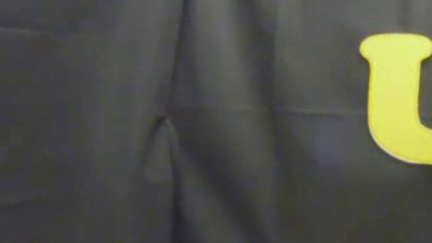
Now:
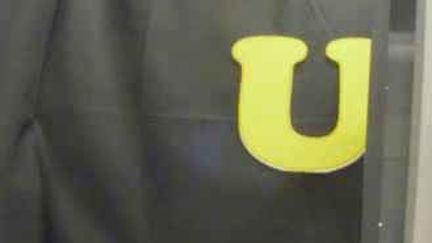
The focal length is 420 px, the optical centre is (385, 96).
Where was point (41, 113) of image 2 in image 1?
[173, 111]
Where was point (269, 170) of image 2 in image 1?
[398, 162]
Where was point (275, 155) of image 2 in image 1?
[403, 148]
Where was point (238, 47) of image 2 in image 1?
[366, 45]
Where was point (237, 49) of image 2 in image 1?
[365, 46]
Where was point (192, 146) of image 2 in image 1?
[323, 140]
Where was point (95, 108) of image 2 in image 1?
[226, 105]
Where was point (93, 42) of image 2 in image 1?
[222, 43]
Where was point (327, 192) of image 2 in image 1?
out of view
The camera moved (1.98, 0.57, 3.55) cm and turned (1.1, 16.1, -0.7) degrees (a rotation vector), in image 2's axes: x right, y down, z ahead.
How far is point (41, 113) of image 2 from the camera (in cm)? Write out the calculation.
In image 1: (173, 111)
Lens distortion: too large to triangulate
Depth by eye ~ 84.5 cm
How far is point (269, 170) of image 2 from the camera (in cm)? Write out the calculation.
In image 1: (398, 162)
Lens distortion: too large to triangulate
Depth by eye ~ 93.7 cm
